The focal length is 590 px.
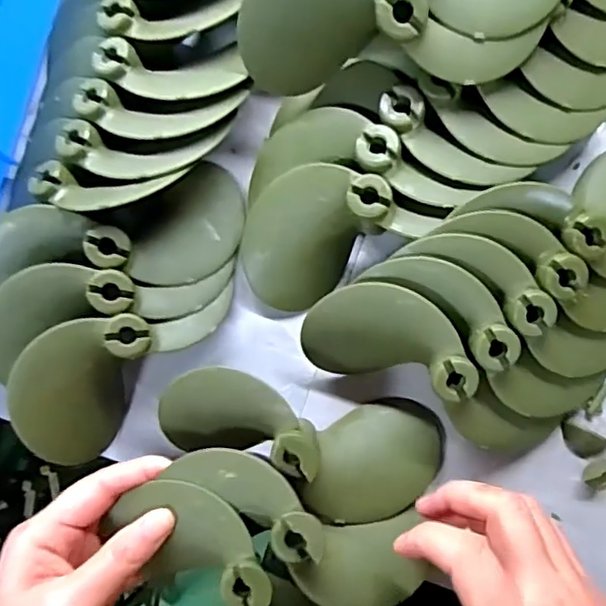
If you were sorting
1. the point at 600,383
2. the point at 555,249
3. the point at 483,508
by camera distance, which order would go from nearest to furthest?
1. the point at 483,508
2. the point at 555,249
3. the point at 600,383

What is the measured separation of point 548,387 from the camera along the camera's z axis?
1.000 ft

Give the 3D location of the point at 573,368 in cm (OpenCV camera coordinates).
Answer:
(14.7, 3.6, 30.6)

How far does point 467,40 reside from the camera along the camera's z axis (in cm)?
29.8

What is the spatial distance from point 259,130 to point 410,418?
194 mm

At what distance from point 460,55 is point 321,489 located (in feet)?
0.747

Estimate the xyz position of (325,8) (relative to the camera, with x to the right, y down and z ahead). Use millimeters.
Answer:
(13, -143, 309)

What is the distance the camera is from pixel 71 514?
29.4 cm

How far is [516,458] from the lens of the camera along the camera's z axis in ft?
1.044

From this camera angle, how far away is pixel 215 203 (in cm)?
36.5

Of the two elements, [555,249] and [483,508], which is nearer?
[483,508]

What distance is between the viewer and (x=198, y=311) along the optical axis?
0.343 metres

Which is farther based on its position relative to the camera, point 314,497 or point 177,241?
point 177,241

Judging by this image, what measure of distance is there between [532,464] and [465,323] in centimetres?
9.7

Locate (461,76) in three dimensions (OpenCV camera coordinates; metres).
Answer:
(0.079, -0.110, 0.301)

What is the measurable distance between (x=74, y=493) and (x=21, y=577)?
4.4cm

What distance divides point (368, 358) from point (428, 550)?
10.6 centimetres

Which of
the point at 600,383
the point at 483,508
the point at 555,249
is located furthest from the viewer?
the point at 600,383

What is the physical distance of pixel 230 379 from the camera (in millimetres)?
311

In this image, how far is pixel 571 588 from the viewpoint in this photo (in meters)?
0.238

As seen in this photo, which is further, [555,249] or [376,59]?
[376,59]

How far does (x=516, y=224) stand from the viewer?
0.961 ft

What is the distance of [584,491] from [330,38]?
283mm
